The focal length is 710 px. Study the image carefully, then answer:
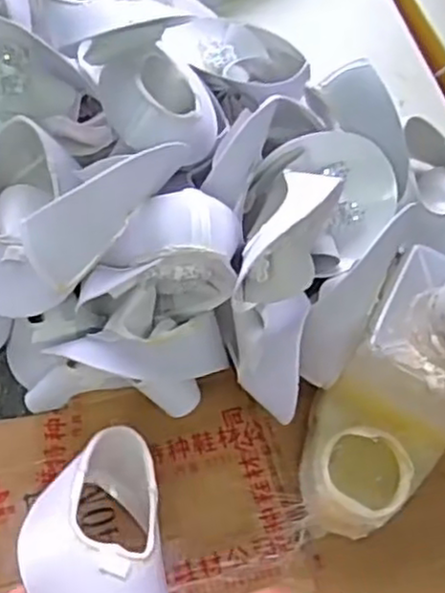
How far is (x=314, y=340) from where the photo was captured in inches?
23.01

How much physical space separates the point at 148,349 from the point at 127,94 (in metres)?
0.201

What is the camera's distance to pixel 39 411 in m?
0.583

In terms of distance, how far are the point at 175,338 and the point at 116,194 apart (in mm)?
137

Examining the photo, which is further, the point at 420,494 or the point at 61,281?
the point at 420,494

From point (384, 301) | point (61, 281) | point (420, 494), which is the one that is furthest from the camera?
point (420, 494)

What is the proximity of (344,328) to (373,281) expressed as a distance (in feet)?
0.140

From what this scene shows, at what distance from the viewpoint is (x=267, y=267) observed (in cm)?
52.6

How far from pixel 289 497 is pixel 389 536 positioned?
97mm

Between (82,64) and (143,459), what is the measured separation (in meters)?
0.331

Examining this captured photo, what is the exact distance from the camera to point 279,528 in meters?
0.575

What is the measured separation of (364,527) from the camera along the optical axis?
561mm

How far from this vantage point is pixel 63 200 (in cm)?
48.8

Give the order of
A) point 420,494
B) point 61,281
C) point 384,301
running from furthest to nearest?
point 420,494
point 384,301
point 61,281

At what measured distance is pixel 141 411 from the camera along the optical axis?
59.3 cm

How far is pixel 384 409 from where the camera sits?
1.826 feet

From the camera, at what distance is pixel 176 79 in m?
0.622

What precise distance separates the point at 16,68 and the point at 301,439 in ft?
1.343

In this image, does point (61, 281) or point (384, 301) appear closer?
point (61, 281)

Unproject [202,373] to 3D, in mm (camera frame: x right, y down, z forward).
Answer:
(-18, 65, 588)

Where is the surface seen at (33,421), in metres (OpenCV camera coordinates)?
(-0.160, 0.106, 0.577)

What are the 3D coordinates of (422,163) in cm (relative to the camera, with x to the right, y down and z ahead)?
(21.1, -14.2, 79.3)
